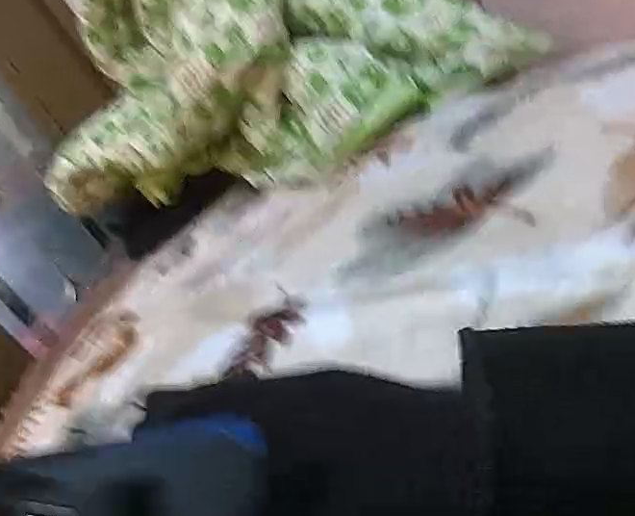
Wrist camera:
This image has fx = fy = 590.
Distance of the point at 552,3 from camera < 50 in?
Yes.
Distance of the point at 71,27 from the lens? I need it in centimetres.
126.5
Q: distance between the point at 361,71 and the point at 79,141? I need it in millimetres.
411
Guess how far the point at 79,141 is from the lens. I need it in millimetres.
760
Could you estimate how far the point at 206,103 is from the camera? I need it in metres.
0.621
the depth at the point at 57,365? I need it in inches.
28.2
